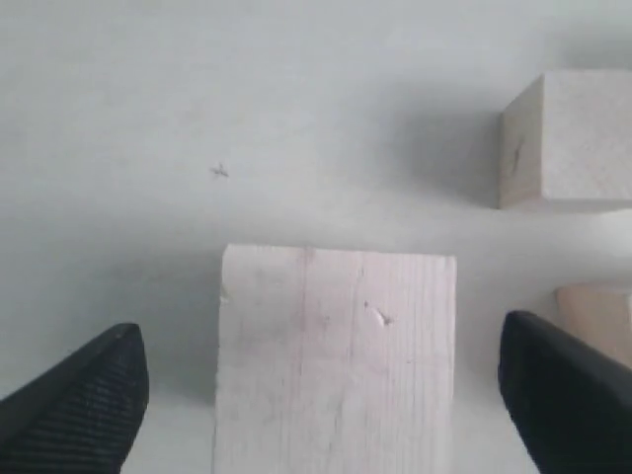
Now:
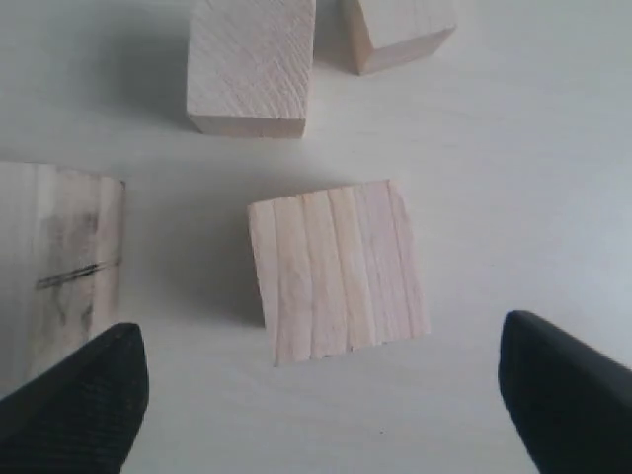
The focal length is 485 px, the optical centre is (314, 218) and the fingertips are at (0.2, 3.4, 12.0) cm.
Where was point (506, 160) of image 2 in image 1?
out of view
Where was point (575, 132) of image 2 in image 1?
out of view
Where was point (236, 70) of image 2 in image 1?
[593, 152]
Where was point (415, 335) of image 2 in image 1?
out of view
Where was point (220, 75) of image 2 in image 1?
[577, 158]
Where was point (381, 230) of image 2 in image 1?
out of view
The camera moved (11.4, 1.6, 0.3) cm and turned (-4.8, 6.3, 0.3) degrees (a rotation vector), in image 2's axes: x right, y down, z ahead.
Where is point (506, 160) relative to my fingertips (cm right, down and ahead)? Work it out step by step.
Match in image 1: out of view, so can't triangulate
Depth by eye ≈ 24.8 cm
Right of the camera = (x - centre x) · depth / focal length = (506 - 314) · 24.8 / 485 = 9.8 cm
Down from the camera = (y - centre y) · depth / focal length = (160 - 218) · 24.8 / 485 = -3.0 cm
From the fingertips = (right, down, depth) - fingertips = (9.8, -3.0, 24.8) - (0.2, 3.4, 12.0) = (9.6, -6.4, 12.8) cm
Is that point where the fingertips would close? no
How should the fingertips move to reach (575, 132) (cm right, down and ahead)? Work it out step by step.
Match in image 1: out of view, so can't triangulate
Depth by eye ≈ 25.0 cm
Right of the camera ≈ 13.3 cm
Down from the camera ≈ -4.3 cm
From the fingertips = (right, down, depth) - fingertips = (13.3, -4.3, 25.0) - (0.2, 3.4, 12.0) = (13.1, -7.7, 13.0) cm
Is that point where the fingertips would close? no
